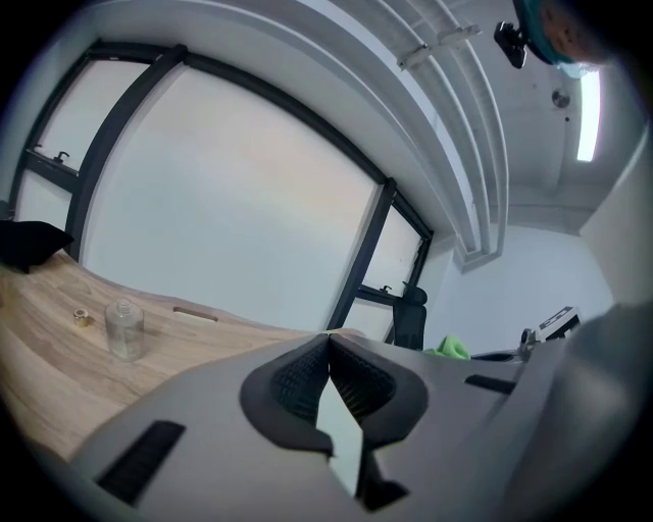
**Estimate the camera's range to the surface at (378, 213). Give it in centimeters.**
Its depth is about 102.1 cm.

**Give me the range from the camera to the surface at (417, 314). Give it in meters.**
Approximately 1.171 m.

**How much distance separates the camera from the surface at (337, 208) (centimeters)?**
Roughly 93.1 cm from the viewpoint.

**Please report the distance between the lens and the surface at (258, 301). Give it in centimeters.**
80.0 cm or so.

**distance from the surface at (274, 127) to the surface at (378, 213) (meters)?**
Just about 0.826 m.

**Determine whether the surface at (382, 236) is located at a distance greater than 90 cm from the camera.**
yep

